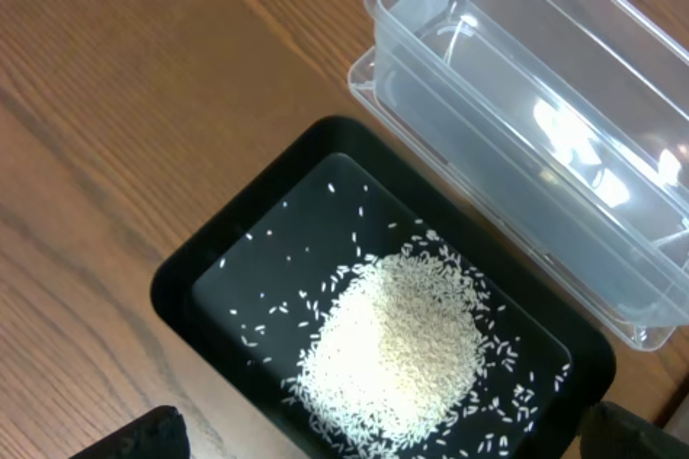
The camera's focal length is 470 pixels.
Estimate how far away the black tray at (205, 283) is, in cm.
33.6
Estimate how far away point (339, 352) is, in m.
0.334
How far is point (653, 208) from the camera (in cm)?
38.8
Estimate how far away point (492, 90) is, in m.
0.401
